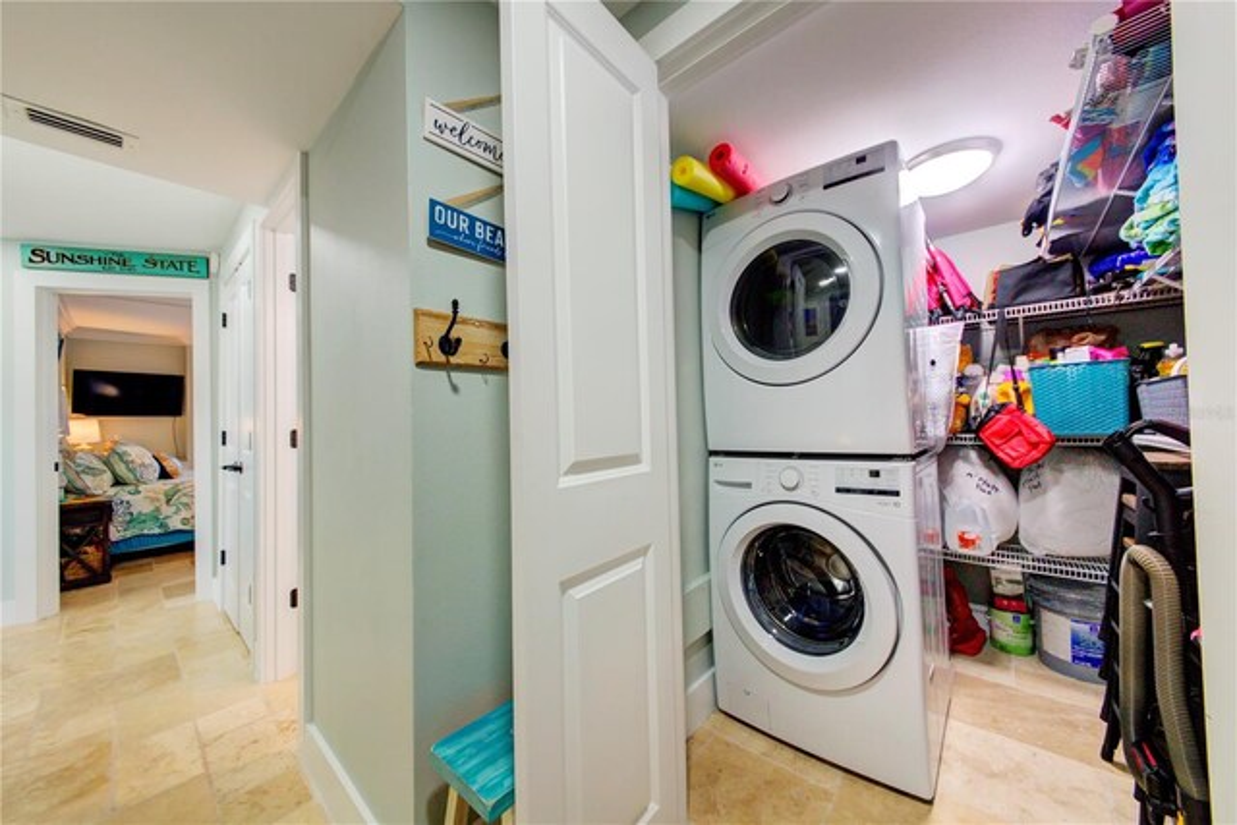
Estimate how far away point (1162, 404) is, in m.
1.408
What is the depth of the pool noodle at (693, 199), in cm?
156.0
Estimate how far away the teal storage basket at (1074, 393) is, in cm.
166.5
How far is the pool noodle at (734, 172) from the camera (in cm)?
155.9
